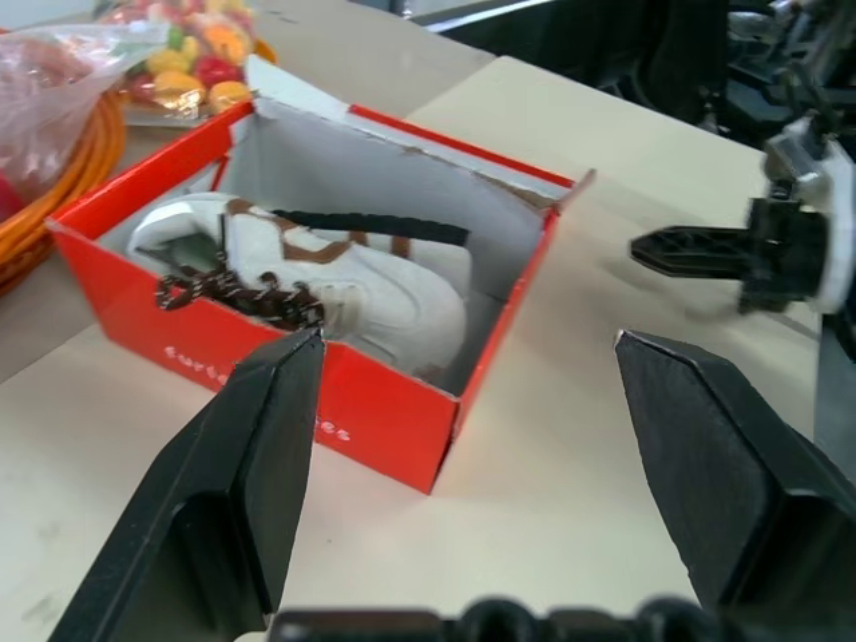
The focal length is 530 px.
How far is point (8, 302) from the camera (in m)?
0.278
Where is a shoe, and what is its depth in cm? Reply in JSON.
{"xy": [388, 306], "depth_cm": 22.3}
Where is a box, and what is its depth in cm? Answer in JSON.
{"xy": [304, 150], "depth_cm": 30.1}
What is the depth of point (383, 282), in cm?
22.8
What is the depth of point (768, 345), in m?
0.312
